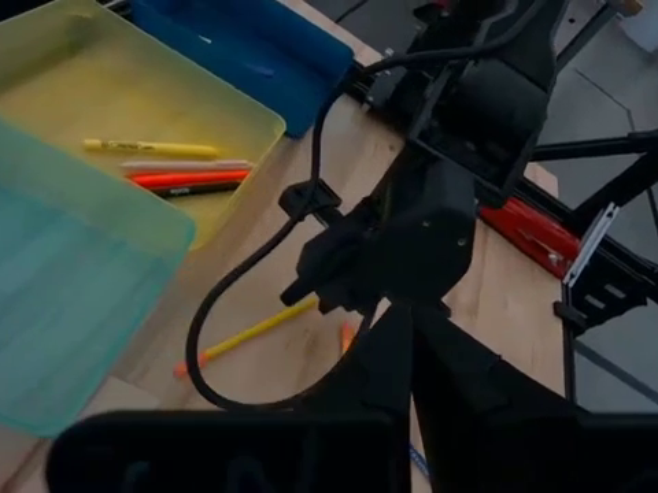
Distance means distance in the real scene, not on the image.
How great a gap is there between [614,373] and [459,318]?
192.7cm

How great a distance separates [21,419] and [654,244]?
362.7cm

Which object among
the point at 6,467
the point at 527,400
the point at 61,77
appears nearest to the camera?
the point at 527,400

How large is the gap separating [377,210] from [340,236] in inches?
1.32

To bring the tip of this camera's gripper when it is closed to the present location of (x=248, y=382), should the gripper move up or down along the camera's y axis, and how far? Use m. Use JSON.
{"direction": "down", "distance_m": 0.100}

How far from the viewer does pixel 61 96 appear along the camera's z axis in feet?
1.587

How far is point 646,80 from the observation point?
14.638 ft

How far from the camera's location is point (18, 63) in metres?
0.467

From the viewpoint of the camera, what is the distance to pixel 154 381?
367 mm

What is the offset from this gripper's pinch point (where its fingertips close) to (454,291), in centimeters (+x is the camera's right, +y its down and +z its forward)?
(14.4, 3.8, 46.2)

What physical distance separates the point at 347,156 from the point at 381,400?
0.593 m

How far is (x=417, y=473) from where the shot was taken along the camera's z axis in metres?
0.407

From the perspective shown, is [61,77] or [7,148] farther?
[61,77]

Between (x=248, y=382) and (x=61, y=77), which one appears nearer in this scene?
(x=248, y=382)

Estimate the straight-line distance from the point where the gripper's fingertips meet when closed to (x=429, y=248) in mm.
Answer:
160

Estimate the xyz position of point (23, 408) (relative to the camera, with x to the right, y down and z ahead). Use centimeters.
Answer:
(-20.9, 11.2, 32.4)

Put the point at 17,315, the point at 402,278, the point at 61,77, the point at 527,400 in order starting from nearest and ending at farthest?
1. the point at 527,400
2. the point at 402,278
3. the point at 17,315
4. the point at 61,77

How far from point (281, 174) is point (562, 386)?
457 millimetres

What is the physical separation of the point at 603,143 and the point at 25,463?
2.506ft

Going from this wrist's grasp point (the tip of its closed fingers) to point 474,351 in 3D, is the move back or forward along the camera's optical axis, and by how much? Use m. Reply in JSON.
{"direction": "back", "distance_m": 0.032}

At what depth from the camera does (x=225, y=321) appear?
1.378 feet

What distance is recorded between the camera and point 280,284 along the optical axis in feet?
1.532

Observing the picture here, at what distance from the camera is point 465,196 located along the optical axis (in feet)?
0.824

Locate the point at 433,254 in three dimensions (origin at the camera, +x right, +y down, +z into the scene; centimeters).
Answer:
(6.3, 0.5, 26.3)

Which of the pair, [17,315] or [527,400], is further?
[17,315]

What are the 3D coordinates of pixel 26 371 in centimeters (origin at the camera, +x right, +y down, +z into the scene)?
(-21.5, 9.0, 33.7)

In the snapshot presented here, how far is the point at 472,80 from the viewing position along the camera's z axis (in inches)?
10.62
